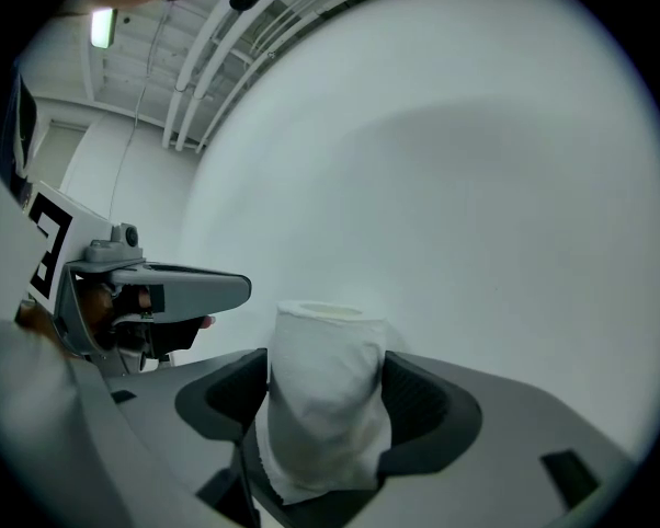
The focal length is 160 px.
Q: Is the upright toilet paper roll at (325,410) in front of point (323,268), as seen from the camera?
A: Yes.
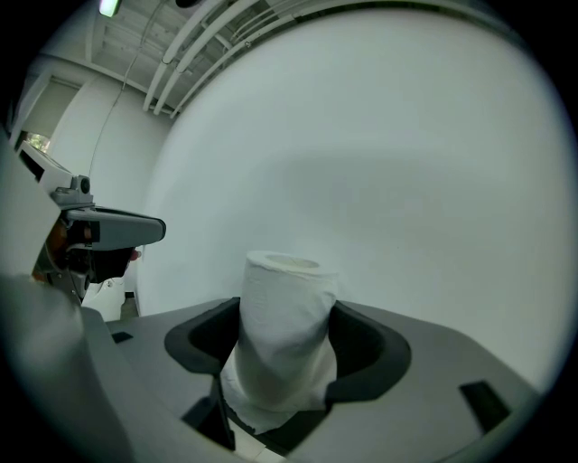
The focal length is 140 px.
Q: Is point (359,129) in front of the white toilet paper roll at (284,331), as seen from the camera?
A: No.
